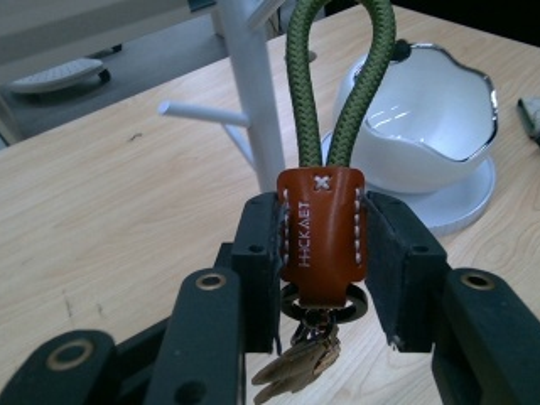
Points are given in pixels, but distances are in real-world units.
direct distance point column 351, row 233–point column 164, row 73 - 2.7 m
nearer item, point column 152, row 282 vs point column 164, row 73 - Point column 152, row 282
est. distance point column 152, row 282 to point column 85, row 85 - 2.6 m
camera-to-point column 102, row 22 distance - 1.8 m
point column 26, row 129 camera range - 2.2 m
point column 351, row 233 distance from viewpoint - 0.1 m
